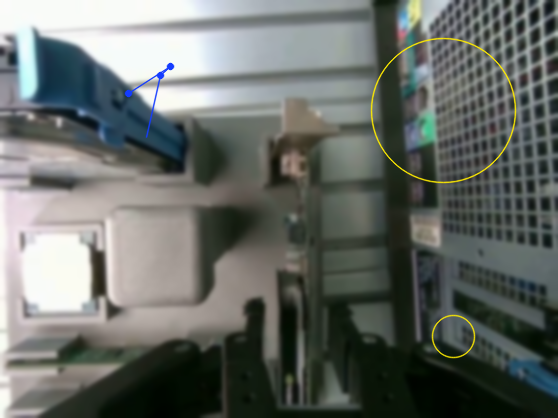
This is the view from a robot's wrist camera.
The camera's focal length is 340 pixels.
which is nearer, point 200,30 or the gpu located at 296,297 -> the gpu located at 296,297
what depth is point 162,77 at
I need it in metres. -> 0.239 meters
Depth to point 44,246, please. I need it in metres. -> 0.218 meters
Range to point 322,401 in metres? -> 0.243 meters
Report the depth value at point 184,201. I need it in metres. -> 0.235 meters
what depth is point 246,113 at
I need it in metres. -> 0.240 meters
